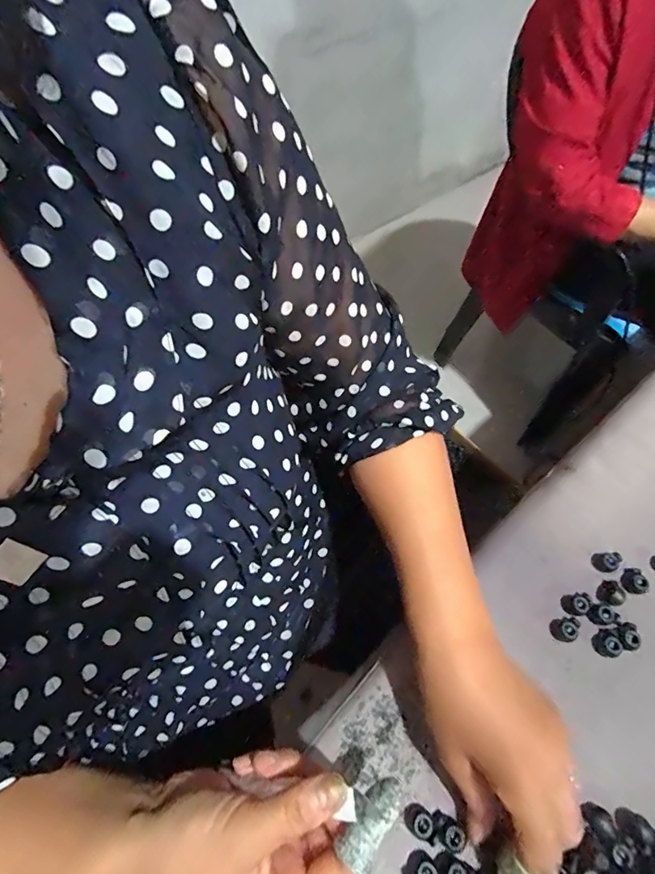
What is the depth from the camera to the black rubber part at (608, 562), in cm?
36.7
